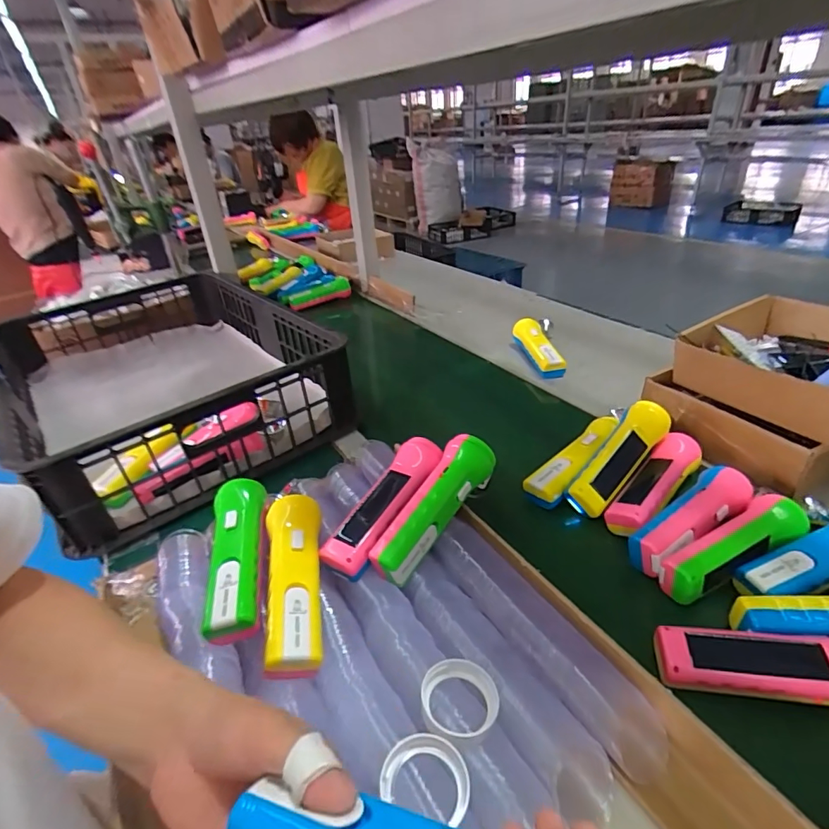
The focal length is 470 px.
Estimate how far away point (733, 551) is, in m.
0.427
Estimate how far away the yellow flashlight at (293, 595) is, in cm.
40.3
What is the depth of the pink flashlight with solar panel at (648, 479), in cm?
52.5
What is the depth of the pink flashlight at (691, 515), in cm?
47.9
